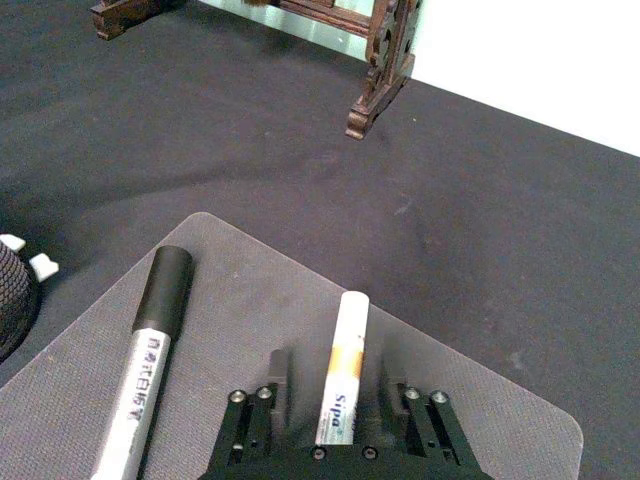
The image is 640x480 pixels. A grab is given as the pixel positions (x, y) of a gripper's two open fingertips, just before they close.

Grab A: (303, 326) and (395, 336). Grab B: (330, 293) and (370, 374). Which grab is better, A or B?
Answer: A

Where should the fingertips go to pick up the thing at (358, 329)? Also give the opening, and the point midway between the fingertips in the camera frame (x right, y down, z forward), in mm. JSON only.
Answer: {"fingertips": [[306, 351], [386, 368]], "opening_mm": 37, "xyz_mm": [13, 55, 181]}

